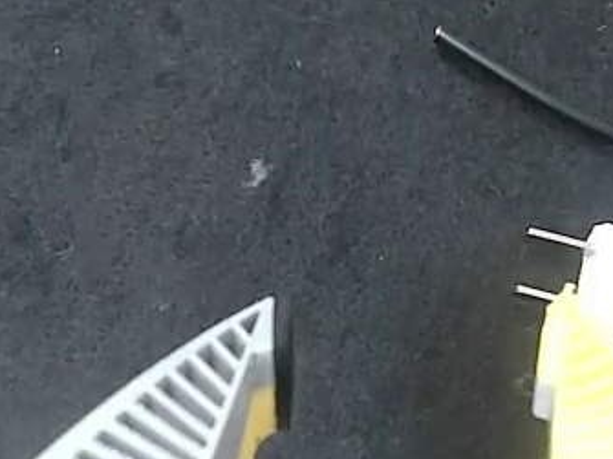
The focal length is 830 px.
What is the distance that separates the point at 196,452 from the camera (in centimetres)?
9.5

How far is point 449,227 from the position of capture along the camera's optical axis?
7.14 inches

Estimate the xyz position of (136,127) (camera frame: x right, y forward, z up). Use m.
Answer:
(-0.039, 0.188, 0.023)

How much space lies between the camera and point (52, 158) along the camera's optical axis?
0.188 metres

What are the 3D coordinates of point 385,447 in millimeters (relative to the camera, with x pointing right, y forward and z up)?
(16, 173, -45)

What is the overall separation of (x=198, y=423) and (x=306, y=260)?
0.084m

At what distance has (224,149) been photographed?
187 mm

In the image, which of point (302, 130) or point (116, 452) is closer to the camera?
point (116, 452)

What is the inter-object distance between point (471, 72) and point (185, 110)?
0.066 metres

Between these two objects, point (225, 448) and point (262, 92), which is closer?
point (225, 448)

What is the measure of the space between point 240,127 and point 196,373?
90mm

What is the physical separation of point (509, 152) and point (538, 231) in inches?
0.74

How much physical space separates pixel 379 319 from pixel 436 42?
0.213ft

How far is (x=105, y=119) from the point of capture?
18.9 centimetres

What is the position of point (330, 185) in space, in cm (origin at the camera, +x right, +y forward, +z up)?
(0.5, 18.4, 1.0)

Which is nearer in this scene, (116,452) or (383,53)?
(116,452)

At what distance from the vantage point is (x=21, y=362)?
0.179 m

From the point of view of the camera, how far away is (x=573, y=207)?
0.182 metres

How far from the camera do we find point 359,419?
0.174 meters

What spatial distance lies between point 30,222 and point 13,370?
32mm

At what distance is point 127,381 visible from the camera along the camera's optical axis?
0.576ft
